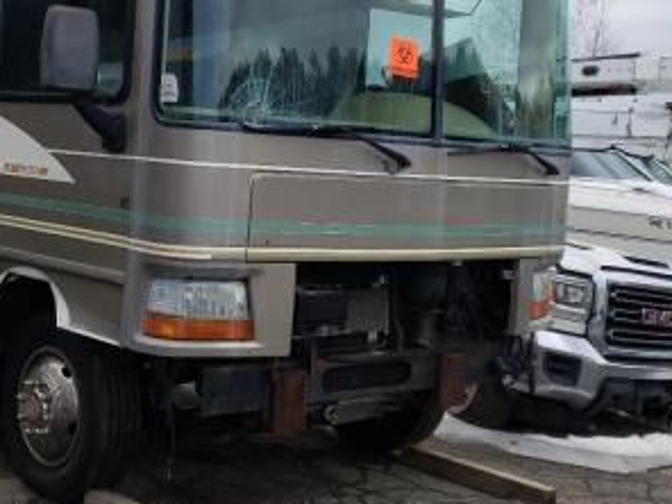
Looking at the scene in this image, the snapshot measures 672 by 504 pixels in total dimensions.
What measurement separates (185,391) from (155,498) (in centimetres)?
66

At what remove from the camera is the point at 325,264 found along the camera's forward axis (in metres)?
4.82

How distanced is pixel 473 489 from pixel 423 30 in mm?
2395

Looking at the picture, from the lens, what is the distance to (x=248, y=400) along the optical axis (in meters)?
4.68

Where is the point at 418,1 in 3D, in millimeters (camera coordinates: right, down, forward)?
(352, -1063, 4918)

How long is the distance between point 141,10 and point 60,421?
1.79 metres

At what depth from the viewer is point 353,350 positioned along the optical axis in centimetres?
513

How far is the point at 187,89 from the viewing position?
4231mm

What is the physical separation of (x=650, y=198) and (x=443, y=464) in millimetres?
5206

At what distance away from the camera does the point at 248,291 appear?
4387 mm

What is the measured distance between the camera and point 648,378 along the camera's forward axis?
283 inches

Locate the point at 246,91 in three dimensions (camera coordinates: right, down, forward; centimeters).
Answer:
(-34, -60, 434)

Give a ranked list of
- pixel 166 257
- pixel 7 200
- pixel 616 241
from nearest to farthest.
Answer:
1. pixel 166 257
2. pixel 7 200
3. pixel 616 241

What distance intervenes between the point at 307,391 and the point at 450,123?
130 cm

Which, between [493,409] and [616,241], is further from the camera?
[616,241]

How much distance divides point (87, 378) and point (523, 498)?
229 cm

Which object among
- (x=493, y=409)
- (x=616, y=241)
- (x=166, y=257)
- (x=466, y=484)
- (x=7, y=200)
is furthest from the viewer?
(x=616, y=241)

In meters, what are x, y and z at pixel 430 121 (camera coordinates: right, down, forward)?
(0.40, -0.56, 4.99)

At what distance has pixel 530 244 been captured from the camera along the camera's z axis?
5601 millimetres

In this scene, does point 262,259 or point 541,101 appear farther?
point 541,101

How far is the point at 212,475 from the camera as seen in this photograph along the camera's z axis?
576 centimetres

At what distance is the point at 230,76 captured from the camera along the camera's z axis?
4.30 meters

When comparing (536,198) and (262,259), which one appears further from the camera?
(536,198)
